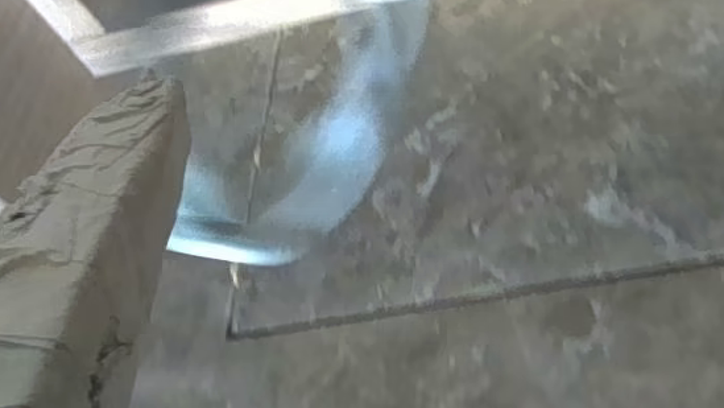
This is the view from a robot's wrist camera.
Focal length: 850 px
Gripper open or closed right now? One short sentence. I can't tell, because only one finger is clearly in view.
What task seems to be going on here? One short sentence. The task isn't clear, but the camera is pointed down at a tiled surface with a shiny, see-through curved object near the finger.
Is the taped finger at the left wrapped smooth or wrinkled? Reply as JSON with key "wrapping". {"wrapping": "wrinkled"}
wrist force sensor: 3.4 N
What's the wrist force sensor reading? 3.4 N
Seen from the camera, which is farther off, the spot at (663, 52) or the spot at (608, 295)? spot at (663, 52)
